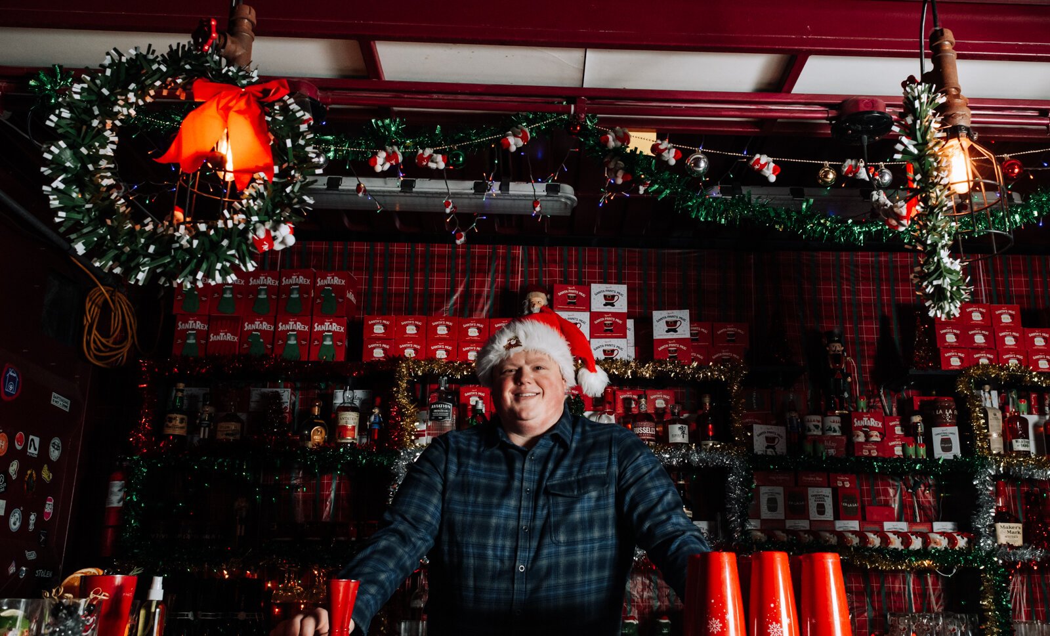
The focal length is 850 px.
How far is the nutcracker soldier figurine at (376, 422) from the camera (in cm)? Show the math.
Endpoints: (377, 396), (374, 448)
True size ~ 31.0 cm
Size in pixels = sqrt((377 - 374)**2 + (448 - 396)**2) = 52 px
Depth = focal length * true size / size in pixels = 850 * 31.0 / 52 = 506.7 cm
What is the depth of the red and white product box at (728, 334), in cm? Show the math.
Endpoints: (712, 334), (748, 334)
True size ~ 22.0 cm
Size in pixels = 748 - 712 = 36 px
Depth = focal length * true size / size in pixels = 850 * 22.0 / 36 = 519.4 cm
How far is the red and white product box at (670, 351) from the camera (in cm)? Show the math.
Endpoints: (653, 351), (691, 351)
True size ~ 22.8 cm
Size in pixels = 691 - 653 = 38 px
Depth = focal length * true size / size in pixels = 850 * 22.8 / 38 = 510.0 cm
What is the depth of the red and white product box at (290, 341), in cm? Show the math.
Endpoints: (292, 315), (292, 360)
True size ~ 26.0 cm
Size in pixels = 360 - 315 = 45 px
Depth = focal length * true size / size in pixels = 850 * 26.0 / 45 = 491.1 cm
